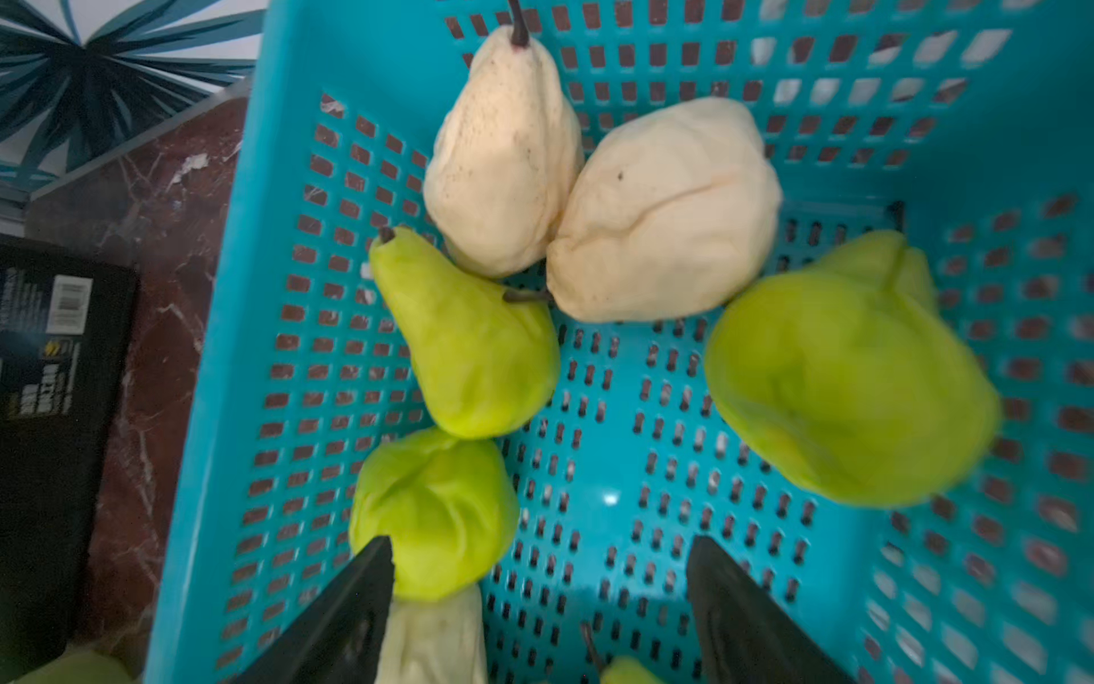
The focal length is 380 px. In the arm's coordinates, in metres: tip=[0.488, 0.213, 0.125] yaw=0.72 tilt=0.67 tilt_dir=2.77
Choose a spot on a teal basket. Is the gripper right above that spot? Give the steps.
Teal basket: pixel (616, 451)
Spot straight below the gripper: (608, 475)
Gap right in the image: about 0.004 m
Gap up in the image: about 0.011 m
Image right, in the arm's axes = (cos(yaw), sin(yaw)) = (cos(0.72), sin(0.72)) = (0.752, 0.659)
Image up, in the arm's axes = (-sin(yaw), cos(yaw)) = (-0.659, 0.752)
Move = gap right * image right + gap up * image up = 0.004 * (0.752, 0.659) + 0.011 * (-0.659, 0.752) = (-0.004, 0.011) m
New position = tip + move = (0.488, 0.213) + (-0.004, 0.011) = (0.484, 0.224) m
Length of the move = sqrt((-0.004)^2 + 0.011^2) = 0.012 m
Lined up (within 0.02 m)? 0.012 < 0.02, so yes
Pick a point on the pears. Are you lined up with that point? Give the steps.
Pears: pixel (467, 350)
Spot straight below the gripper: (608, 475)
Gap right in the image: about -0.041 m
Gap up in the image: about 0.052 m
Image right, in the arm's axes = (cos(yaw), sin(yaw)) = (cos(0.72), sin(0.72)) = (0.752, 0.659)
Image up, in the arm's axes = (-sin(yaw), cos(yaw)) = (-0.659, 0.752)
Move = gap right * image right + gap up * image up = -0.041 * (0.752, 0.659) + 0.052 * (-0.659, 0.752) = (-0.065, 0.012) m
New position = tip + move = (0.488, 0.213) + (-0.065, 0.012) = (0.423, 0.225) m
Length of the move = sqrt((-0.065)^2 + 0.012^2) = 0.066 m
Lined up (within 0.02 m)? 0.066 >= 0.02, so no
